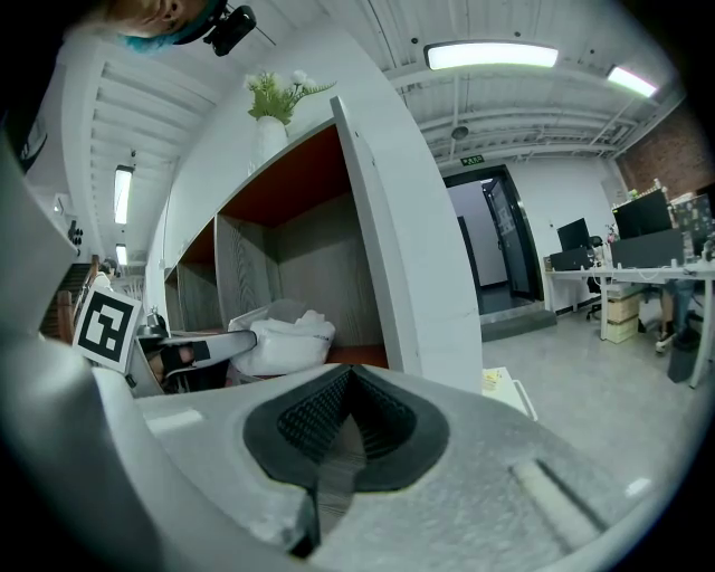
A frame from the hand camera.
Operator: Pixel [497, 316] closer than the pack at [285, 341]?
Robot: No.
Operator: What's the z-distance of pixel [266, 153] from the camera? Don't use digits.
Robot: Two hundred fifteen millimetres.
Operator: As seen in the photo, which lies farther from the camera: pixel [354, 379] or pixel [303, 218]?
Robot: Pixel [303, 218].
